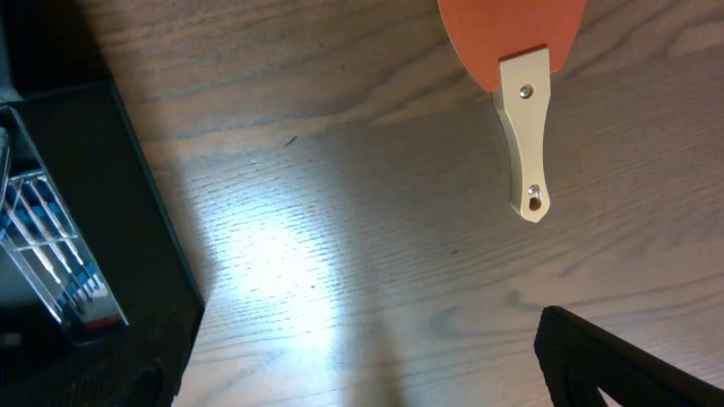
(1) In the wrist camera image, what side-to-side and up-down translation aligns the tool tip with the orange scraper at (x=511, y=34) in m? Answer in a sentence.
Solution: Correction is 0.095 metres to the right and 0.072 metres up.
(2) Could you estimate how far the orange scraper at (x=511, y=34) is from the camera in m? Tell me briefly.
Solution: 0.230 metres.
